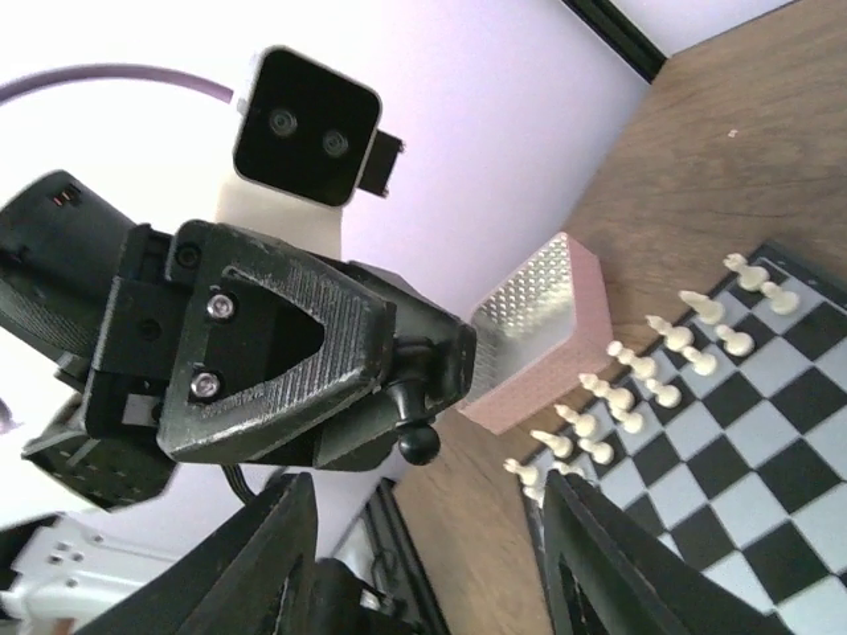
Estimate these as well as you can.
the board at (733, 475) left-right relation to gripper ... right
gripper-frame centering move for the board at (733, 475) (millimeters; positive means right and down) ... 179, 139
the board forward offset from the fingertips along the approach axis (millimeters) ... 162
